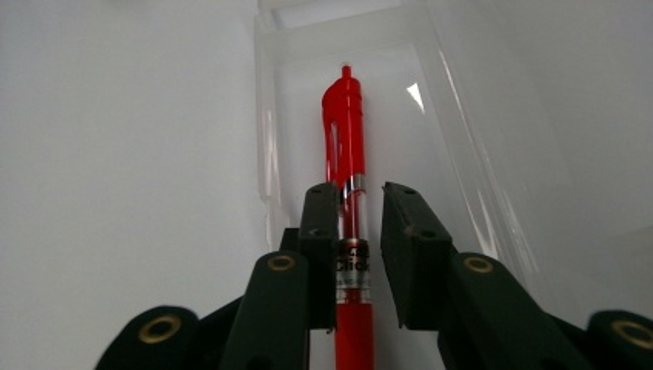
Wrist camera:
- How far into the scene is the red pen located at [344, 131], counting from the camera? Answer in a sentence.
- Along the camera's viewing axis, the red pen located at [344, 131] is 10.6 cm out.
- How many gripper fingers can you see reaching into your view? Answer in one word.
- Two
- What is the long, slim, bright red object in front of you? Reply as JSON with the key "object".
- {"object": "pen"}
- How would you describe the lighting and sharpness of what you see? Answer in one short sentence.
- The lighting is dim and greyish, and the picture is slightly soft.
